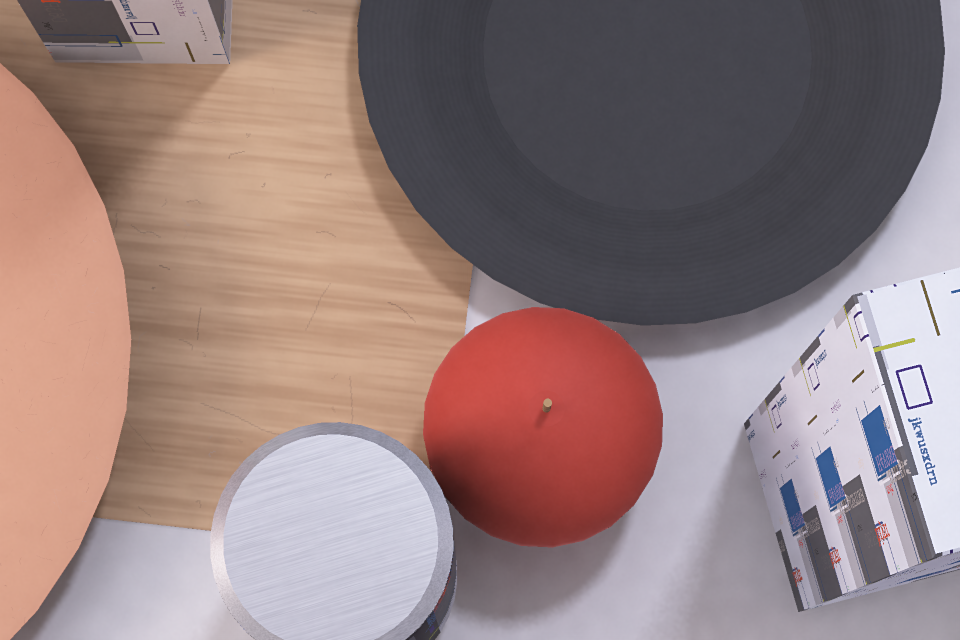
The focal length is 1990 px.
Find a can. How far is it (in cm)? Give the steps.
Location: (334, 539)
Edge pixels: (211, 531), (452, 531)
Span in pixels = 452 − 211 = 241 px
Actual span ≈ 6.5 cm
Distance from the camera = focal length × actual span / span in pixels = 1990 × 6.5 / 241 = 53.7 cm
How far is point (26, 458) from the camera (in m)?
0.65
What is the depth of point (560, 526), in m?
0.61
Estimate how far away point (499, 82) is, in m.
0.69
